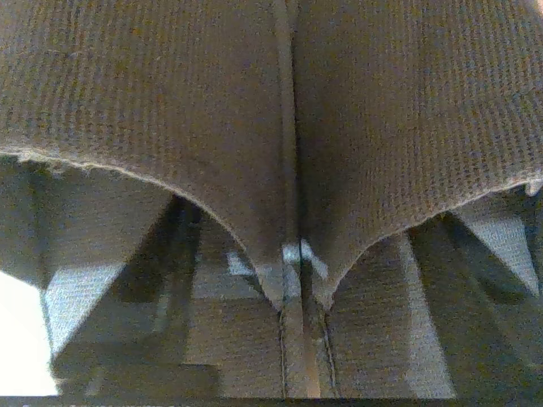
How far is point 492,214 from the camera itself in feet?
0.445

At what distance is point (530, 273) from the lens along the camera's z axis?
0.432ft

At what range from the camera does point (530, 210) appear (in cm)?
13.3

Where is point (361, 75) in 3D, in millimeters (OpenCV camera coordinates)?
(28, -40, 113)

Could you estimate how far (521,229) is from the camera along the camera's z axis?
0.445ft

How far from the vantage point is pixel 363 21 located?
11.6cm

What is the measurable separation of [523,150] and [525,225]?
7.4 cm

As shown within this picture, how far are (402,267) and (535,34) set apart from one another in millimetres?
79

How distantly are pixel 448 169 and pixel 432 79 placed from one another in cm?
2.8

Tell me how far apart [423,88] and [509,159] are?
3.1 cm

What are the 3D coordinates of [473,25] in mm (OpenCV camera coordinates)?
(53, -47, 94)

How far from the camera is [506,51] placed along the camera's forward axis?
8.9cm

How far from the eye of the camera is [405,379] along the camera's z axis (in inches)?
4.95

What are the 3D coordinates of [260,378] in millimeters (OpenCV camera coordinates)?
(-4, 56, 115)

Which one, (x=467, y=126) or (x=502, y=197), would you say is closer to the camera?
(x=467, y=126)

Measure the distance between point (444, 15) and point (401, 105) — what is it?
0.027 meters

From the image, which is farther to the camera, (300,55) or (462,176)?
(300,55)

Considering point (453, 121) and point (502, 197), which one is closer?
point (453, 121)

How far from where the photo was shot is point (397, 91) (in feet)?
0.333

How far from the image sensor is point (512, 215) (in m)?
0.136

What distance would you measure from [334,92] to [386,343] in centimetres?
8.9
